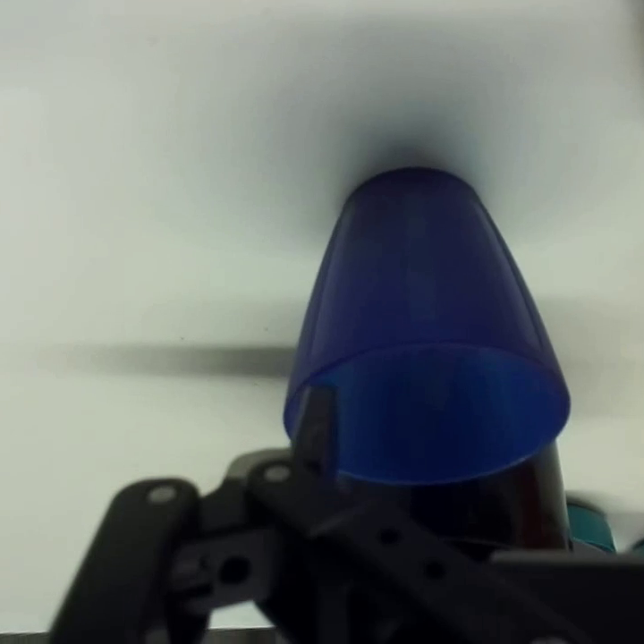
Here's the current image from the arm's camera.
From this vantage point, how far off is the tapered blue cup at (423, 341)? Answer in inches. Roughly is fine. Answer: 6
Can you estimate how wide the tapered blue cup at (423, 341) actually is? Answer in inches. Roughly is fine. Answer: 3
